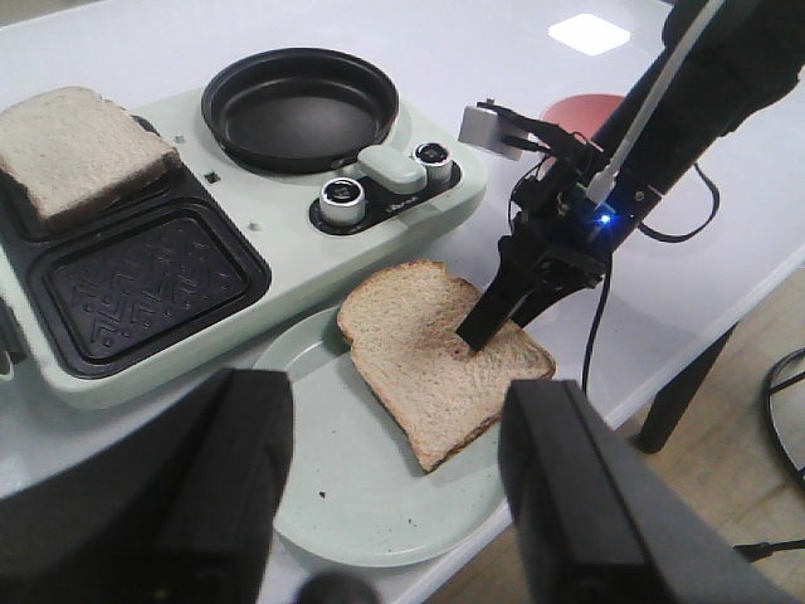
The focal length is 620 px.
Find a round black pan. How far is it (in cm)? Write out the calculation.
Location: (289, 110)
Opposite edges: (203, 110), (396, 110)
Size in the image = 396 - 203 = 193 px
True size ≈ 16.1 cm
Distance = focal length × true size / size in the image = 620 × 16.1 / 193 = 51.7 cm
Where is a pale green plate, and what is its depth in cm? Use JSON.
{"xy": [361, 506], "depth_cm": 37.3}
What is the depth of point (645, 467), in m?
0.088
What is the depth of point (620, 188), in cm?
35.8
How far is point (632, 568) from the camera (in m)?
0.070
